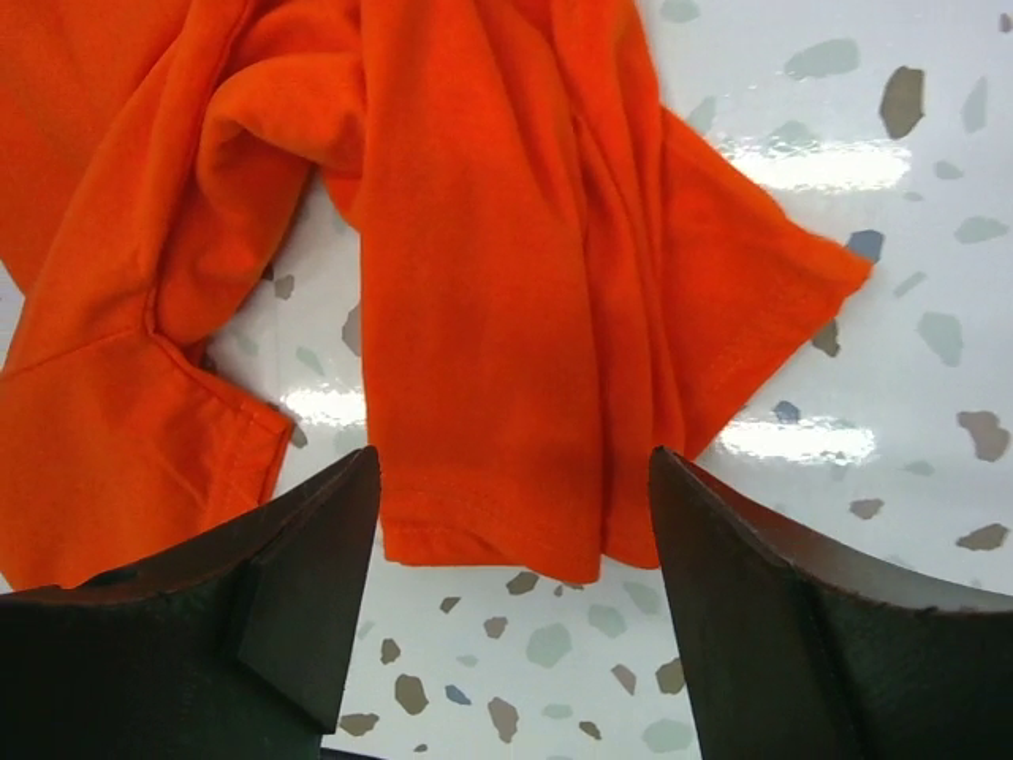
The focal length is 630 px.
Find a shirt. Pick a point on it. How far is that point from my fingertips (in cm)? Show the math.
Where the fingertips would meet: at (513, 464), depth: about 14.9 cm
Shirt: at (493, 315), depth: about 19.0 cm
Forward = object depth - fingertip depth = 19.0 - 14.9 = 4.1 cm
Right of the fingertips: about -0.7 cm
Down from the fingertips: about -4.0 cm
Distance = sqrt(forward^2 + right^2 + down^2) = sqrt(4.1^2 + (-0.7)^2 + (-4.0)^2) = 5.8 cm
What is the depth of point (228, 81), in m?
0.175
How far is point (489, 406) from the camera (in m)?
0.202
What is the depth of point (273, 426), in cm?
24.5
